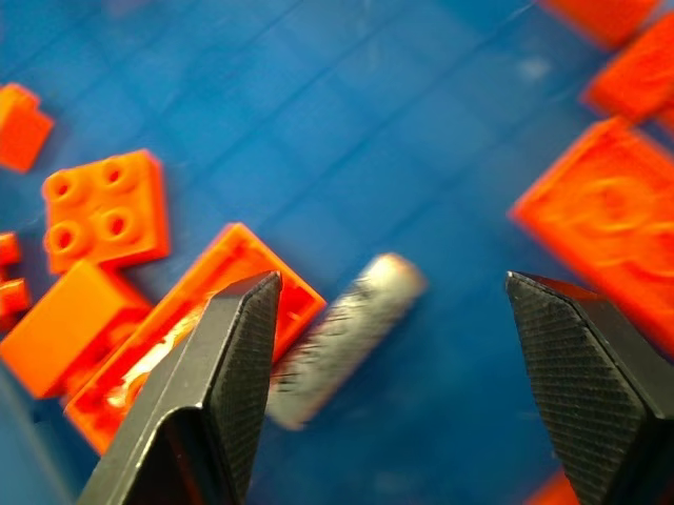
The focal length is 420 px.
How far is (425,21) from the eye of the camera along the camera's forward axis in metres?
0.14

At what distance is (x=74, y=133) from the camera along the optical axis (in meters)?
0.14

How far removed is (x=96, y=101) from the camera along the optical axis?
148 mm

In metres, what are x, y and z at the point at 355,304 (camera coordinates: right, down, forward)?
(0.006, 0.014, 0.111)

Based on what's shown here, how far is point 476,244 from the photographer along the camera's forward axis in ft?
0.39

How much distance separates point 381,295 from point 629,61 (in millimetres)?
99

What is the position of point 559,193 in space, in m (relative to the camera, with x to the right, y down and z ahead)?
(0.060, -0.016, 0.109)

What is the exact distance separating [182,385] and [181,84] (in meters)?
0.12

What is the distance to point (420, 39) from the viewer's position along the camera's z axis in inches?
5.52

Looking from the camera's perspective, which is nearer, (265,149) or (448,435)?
(448,435)

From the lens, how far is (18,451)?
0.12m

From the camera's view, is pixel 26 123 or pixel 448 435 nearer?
pixel 448 435

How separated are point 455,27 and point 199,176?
0.326 ft

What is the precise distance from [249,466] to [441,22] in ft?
0.47

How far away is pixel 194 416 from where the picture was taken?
0.06 meters

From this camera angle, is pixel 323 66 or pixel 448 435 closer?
pixel 448 435

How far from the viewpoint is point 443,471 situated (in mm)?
105

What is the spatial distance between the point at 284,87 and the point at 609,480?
0.13 metres

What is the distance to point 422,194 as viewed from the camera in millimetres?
126

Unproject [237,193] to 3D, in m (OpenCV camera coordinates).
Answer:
(-0.030, -0.019, 0.133)
